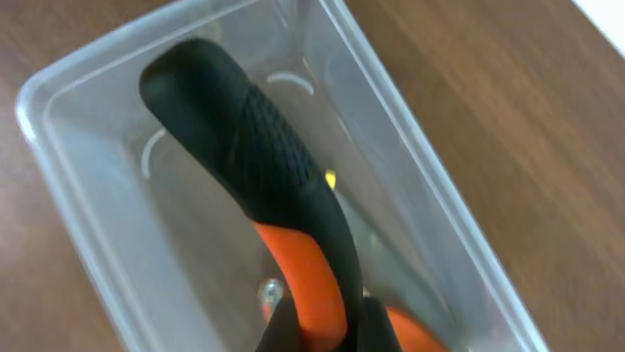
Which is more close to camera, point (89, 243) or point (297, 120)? Point (89, 243)
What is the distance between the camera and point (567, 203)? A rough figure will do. 327mm
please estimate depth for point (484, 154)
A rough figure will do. 329mm
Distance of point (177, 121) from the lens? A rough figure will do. 65mm
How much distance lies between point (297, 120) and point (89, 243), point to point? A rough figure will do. 171mm
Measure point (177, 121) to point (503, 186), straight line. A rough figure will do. 318mm
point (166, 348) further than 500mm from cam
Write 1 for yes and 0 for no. 0
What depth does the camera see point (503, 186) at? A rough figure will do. 326mm
